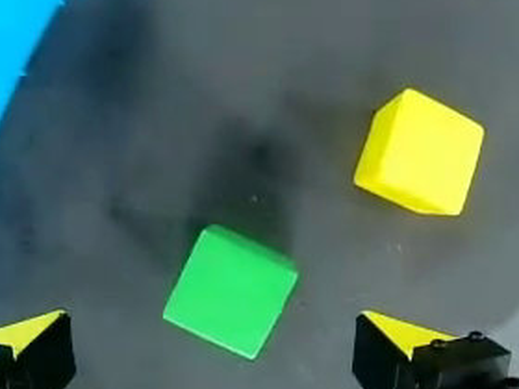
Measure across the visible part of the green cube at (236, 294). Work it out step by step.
Physical span ~ 2.9 cm
Edge pixels: (184, 269), (281, 315)
Span in pixels = sqrt((281 - 184)**2 + (315 - 269)**2) = 107 px
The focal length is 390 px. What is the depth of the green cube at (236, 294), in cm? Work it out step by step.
Distance from the camera = focal length * physical span / span in pixels = 390 * 2.9 / 107 = 10.6 cm
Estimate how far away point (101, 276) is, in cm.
13.6
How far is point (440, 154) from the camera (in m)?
0.10
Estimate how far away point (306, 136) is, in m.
0.13
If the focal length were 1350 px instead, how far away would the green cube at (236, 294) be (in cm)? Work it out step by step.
Distance from the camera = focal length * physical span / span in pixels = 1350 * 2.9 / 107 = 36.6 cm
